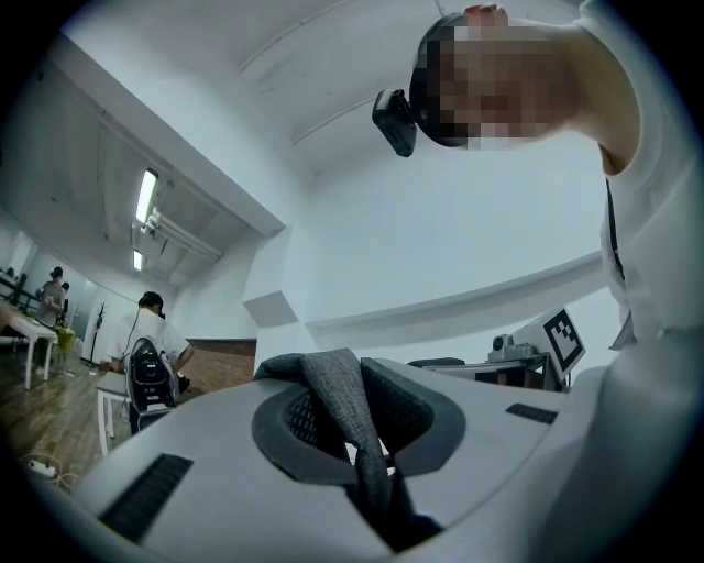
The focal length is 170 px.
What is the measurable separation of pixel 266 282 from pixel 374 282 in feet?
2.15

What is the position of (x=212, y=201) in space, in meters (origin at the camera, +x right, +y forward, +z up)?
(-2.005, 1.852, 1.123)

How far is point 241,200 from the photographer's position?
3.027 ft

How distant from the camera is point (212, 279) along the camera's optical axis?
2.29m

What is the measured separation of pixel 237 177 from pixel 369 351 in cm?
130.2

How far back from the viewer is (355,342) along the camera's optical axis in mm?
906

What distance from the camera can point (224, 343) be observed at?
5.360 feet

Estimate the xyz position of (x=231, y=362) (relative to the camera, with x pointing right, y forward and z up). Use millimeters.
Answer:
(-1297, 1453, -884)

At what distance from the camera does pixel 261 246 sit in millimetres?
1233

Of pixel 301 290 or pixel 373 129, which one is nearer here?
pixel 301 290

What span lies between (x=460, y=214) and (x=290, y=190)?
130.7cm

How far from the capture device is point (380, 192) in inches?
44.08

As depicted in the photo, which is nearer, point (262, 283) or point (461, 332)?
point (461, 332)

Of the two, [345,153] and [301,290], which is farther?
[345,153]

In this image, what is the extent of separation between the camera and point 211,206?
1.88 m

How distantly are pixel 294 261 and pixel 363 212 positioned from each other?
0.57 metres

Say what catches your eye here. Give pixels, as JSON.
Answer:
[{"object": "strip light", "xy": [146, 195]}]

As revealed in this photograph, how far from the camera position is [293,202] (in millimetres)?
1301
